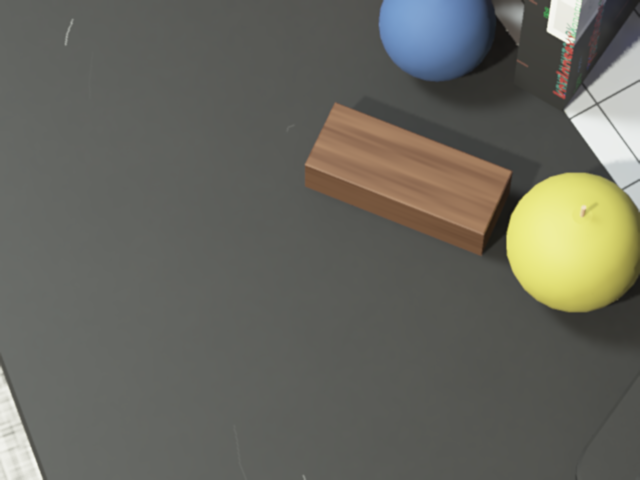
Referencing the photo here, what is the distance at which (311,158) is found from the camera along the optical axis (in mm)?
1530

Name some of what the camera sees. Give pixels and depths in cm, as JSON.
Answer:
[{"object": "block", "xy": [408, 178], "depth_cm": 152.5}]

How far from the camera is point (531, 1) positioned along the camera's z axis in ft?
4.880

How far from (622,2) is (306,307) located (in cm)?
25.1

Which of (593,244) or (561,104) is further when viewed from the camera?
(561,104)

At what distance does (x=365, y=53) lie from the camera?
5.218ft

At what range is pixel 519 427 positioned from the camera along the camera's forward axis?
149.5cm

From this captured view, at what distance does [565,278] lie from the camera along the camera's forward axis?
1471 mm

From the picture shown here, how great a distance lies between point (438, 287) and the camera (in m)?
1.530

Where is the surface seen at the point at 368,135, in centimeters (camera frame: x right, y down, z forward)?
(2.7, -5.9, 153.6)

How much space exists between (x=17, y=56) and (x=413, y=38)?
0.235 meters

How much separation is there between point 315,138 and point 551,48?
14.8cm

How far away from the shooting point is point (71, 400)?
4.929 ft

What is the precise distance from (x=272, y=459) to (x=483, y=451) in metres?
0.115

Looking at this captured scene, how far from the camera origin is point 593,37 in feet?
5.042

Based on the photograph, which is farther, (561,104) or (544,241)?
(561,104)

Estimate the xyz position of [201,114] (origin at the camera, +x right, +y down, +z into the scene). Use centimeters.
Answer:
(-6.8, -7.2, 157.4)
